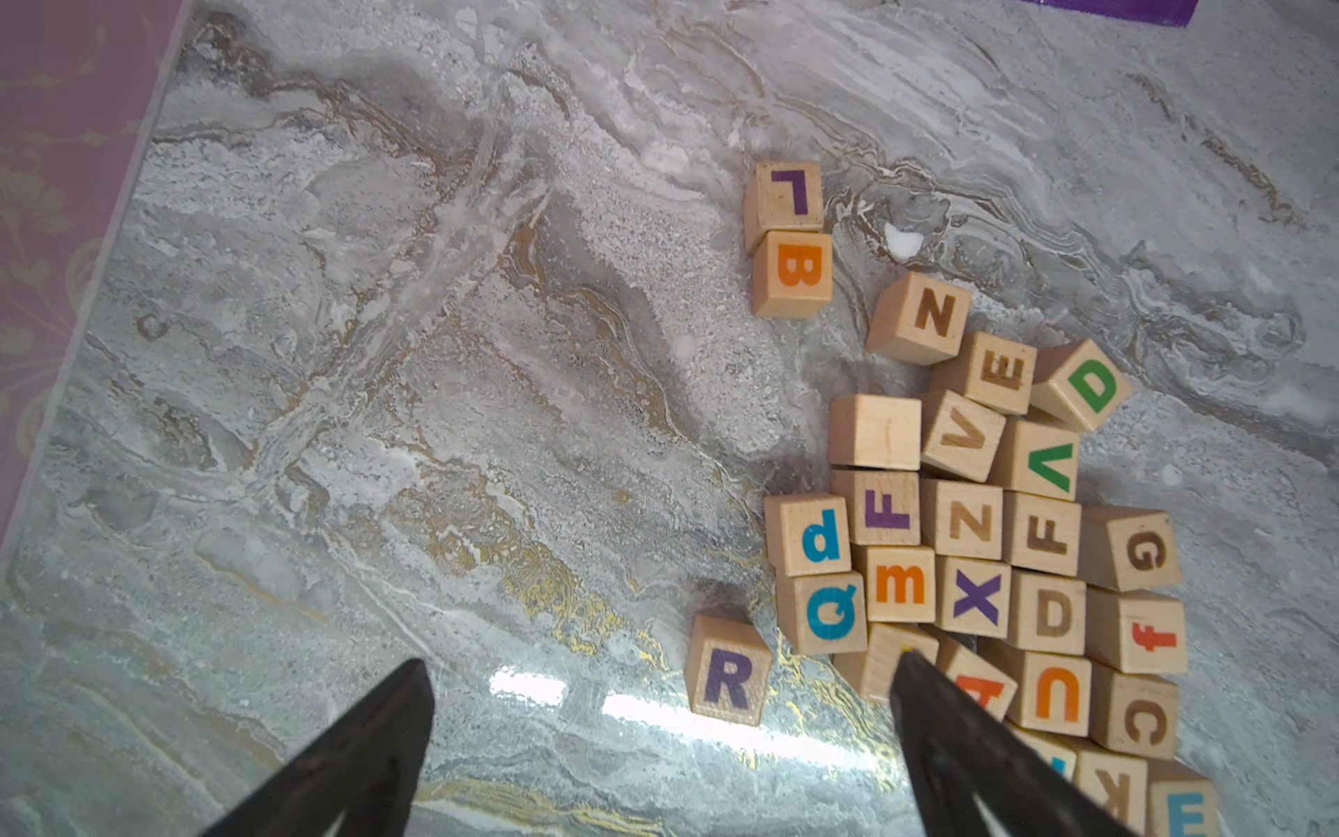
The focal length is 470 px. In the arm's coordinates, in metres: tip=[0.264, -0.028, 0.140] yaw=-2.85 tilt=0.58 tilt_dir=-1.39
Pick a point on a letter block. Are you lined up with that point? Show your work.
Letter block: at (918, 321)
Going straight down, the gripper lands at: (646, 556)
Offset right in the picture ≈ 0.120 m
Offset up in the picture ≈ 0.100 m
Picture right, in the arm's axes = (cos(yaw), sin(yaw)) = (cos(-2.85), sin(-2.85)) = (-0.958, -0.287)
Picture up, in the arm's axes = (-sin(yaw), cos(yaw)) = (0.287, -0.958)
Move = offset right × picture right + offset up × picture up = 0.120 × (-0.958, -0.287) + 0.100 × (0.287, -0.958) = (-0.086, -0.130) m
Goal = tip + move = (0.264, -0.028) + (-0.086, -0.130) = (0.178, -0.158) m
Distance to move = √((-0.086)² + (-0.130)²) = 0.156 m
Lined up (within 0.02 m)? 0.156 ≥ 0.02, so no
